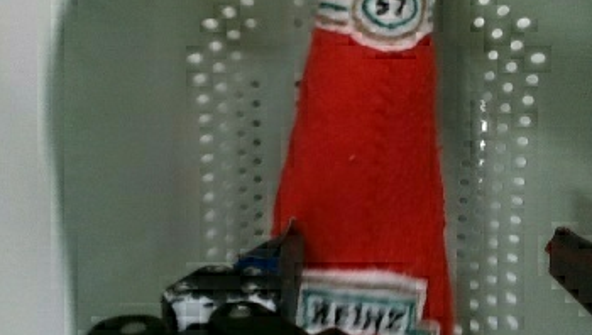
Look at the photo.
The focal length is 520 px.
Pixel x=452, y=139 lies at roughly 19.5 cm from the camera.
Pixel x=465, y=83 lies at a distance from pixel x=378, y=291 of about 8.3 cm.
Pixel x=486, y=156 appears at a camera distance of 19.4 cm.
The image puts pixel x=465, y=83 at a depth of 18.9 cm.
